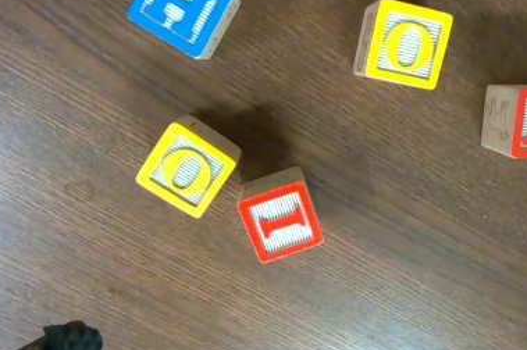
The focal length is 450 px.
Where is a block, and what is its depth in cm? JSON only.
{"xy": [403, 36], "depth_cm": 17.7}
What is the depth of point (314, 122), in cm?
21.2
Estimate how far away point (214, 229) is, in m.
0.221
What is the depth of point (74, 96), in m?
0.200
